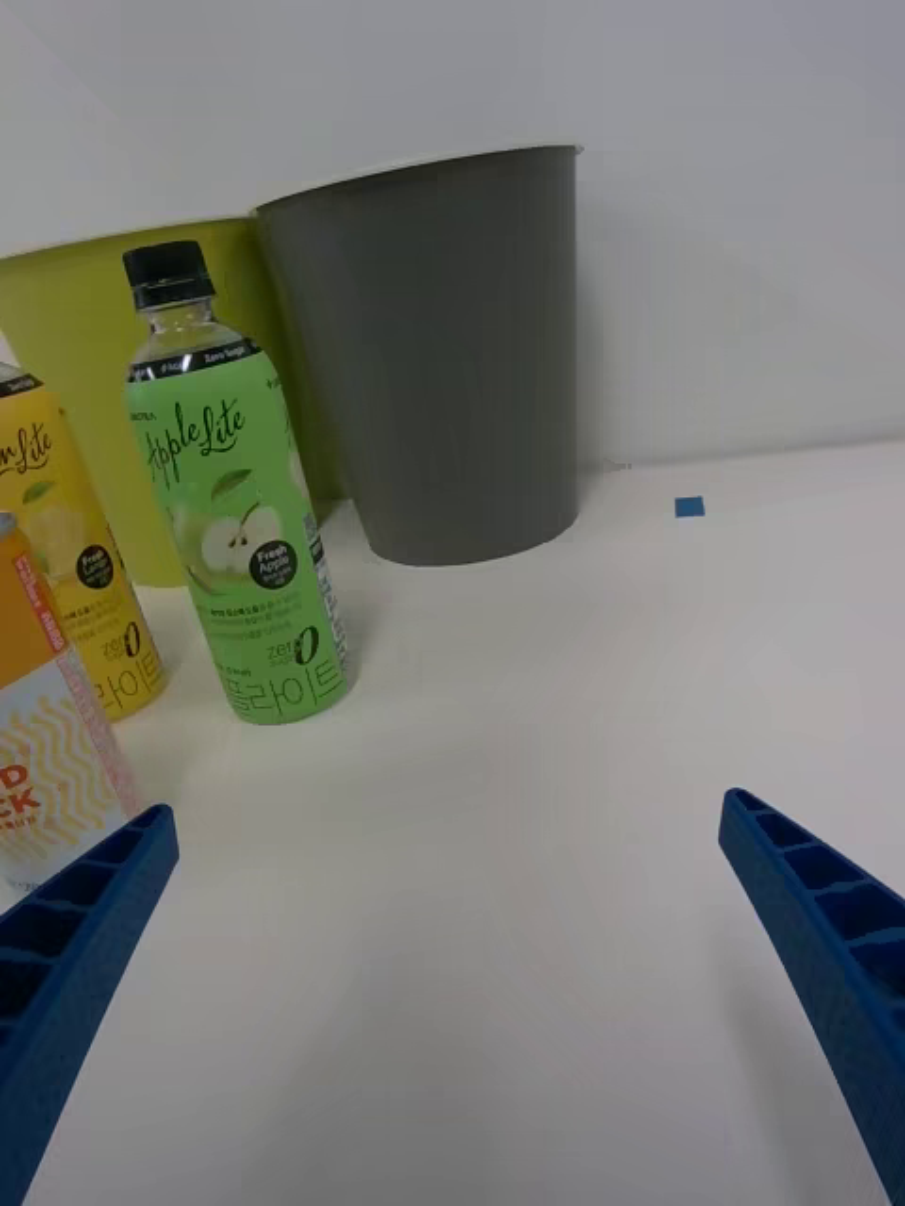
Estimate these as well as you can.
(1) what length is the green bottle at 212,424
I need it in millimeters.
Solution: Approximately 204 millimeters.
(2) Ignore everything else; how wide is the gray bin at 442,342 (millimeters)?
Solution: Around 163 millimeters across.
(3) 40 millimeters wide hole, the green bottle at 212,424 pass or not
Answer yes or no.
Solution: No.
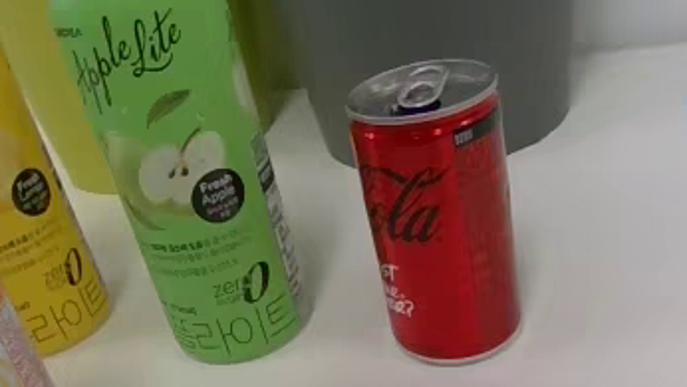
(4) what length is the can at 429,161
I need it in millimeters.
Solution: Approximately 112 millimeters.
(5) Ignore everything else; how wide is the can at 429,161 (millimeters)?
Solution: Around 50 millimeters across.
